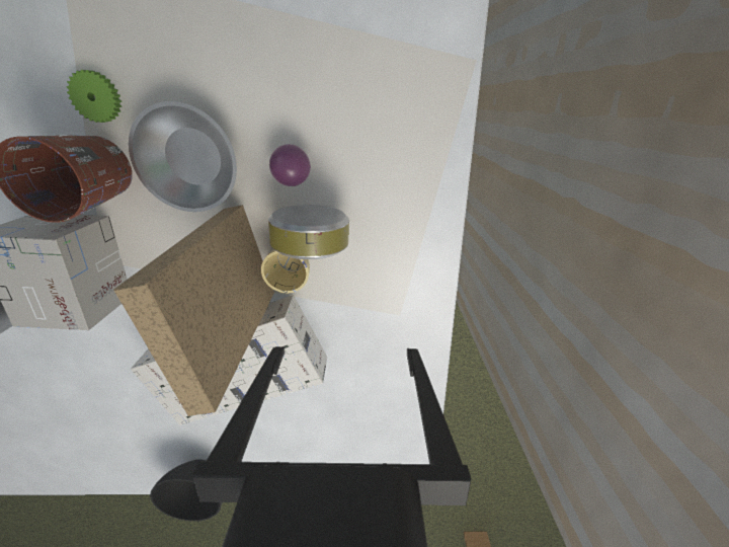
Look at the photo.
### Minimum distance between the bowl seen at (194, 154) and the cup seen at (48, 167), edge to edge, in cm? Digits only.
1.8

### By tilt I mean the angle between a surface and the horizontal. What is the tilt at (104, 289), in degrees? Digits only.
90

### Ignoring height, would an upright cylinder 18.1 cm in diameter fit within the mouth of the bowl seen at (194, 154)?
No

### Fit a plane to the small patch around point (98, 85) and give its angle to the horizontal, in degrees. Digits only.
1

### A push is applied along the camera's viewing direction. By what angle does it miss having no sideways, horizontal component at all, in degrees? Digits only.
26

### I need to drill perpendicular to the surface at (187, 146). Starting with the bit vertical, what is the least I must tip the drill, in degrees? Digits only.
0

